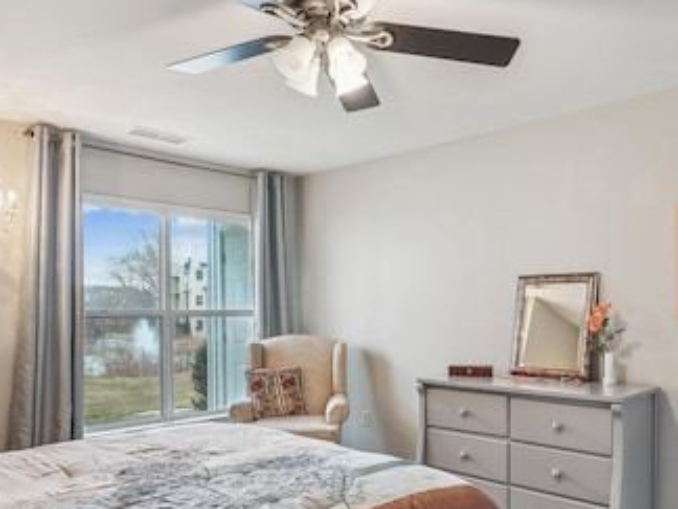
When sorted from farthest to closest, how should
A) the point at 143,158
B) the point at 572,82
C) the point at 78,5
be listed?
1. the point at 143,158
2. the point at 572,82
3. the point at 78,5

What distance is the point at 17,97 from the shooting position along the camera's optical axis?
3.54 m

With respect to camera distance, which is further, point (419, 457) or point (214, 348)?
point (214, 348)

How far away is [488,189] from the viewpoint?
3929mm

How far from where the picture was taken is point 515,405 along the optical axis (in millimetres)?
3030

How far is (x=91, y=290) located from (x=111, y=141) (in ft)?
3.42

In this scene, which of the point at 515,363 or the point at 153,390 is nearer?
the point at 515,363

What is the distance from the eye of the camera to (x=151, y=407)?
448cm

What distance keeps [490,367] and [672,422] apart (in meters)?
1.04

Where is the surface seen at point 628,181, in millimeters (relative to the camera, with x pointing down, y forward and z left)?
(-400, 3226, -1628)

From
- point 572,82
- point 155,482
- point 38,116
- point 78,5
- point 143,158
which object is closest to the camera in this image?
point 155,482

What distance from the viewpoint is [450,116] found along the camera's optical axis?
3.65 m

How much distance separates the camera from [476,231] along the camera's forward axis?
3980mm

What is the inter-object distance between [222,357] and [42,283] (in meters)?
1.52

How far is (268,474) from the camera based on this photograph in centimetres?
186

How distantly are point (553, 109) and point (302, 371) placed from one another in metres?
2.56

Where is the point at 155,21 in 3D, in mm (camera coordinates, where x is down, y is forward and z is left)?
(-912, 2574, 719)

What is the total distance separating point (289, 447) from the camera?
223 centimetres

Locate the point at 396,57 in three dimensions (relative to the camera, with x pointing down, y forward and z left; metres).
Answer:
(-0.90, 2.87, -0.28)

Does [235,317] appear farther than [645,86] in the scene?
Yes

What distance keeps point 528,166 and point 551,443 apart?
174cm

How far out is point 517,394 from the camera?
3009 mm

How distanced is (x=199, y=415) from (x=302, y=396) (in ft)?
2.92
